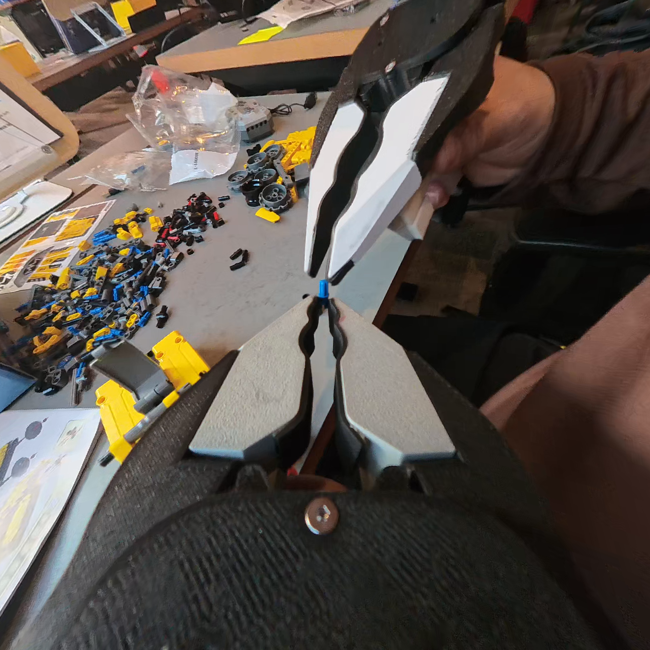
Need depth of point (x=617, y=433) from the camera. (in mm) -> ~125 mm
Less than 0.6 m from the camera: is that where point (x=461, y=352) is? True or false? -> True
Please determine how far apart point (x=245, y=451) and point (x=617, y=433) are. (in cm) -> ~16.5 cm
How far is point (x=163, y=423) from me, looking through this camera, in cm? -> ~7.1 cm
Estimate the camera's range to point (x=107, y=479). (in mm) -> ~192 mm
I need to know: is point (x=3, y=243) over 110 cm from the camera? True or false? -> False
